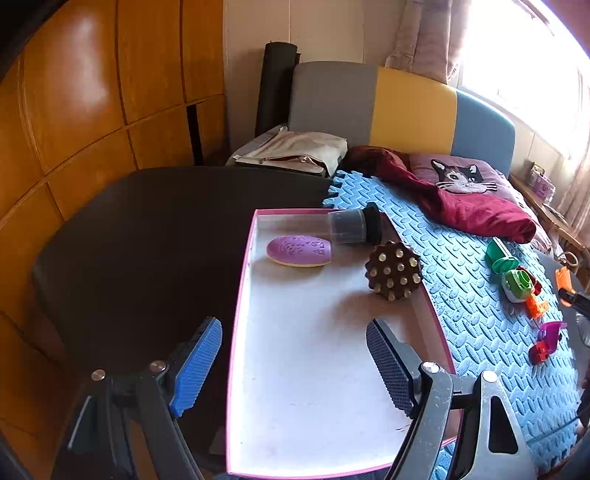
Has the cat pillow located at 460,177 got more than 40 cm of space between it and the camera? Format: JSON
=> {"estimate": true}
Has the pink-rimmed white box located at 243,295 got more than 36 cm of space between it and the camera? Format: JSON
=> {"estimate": false}
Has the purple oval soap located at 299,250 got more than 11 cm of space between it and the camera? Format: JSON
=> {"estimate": true}
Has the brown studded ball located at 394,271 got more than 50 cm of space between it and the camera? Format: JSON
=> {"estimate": false}
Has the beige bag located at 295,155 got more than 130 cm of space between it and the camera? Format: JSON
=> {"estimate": false}
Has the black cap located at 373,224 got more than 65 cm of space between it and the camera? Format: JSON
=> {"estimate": false}
